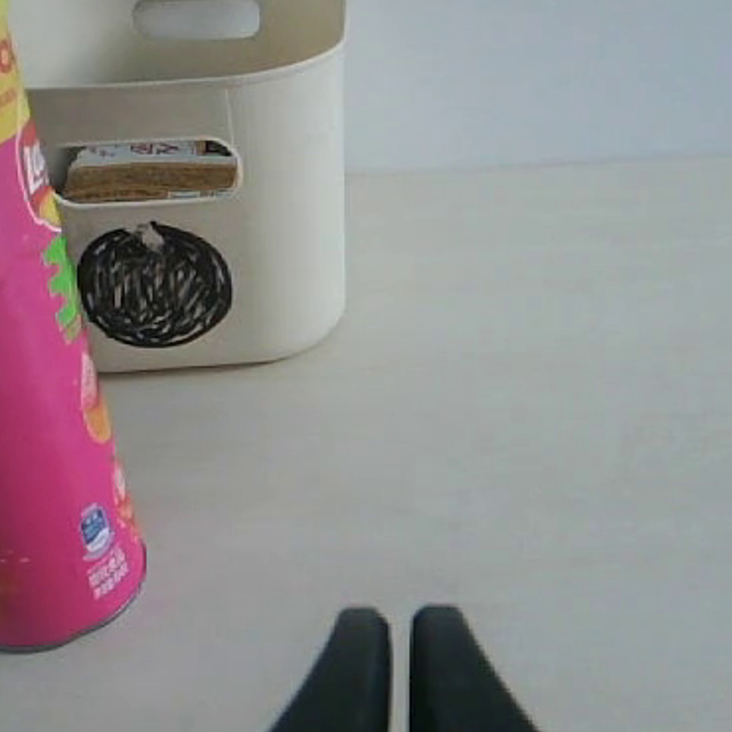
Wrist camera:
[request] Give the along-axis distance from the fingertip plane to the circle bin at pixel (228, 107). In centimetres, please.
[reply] 30.1
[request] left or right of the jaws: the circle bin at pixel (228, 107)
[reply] left
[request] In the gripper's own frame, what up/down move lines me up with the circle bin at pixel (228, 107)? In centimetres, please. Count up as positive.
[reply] 5.0
